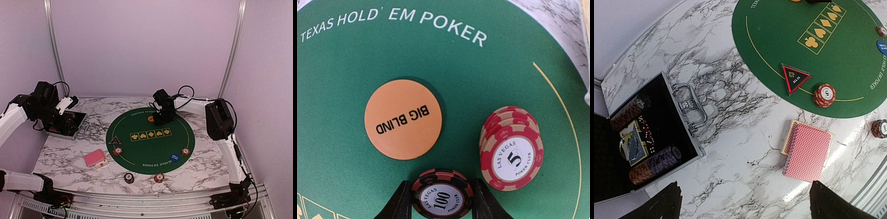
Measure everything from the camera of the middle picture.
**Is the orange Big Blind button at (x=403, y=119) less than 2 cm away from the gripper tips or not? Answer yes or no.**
No.

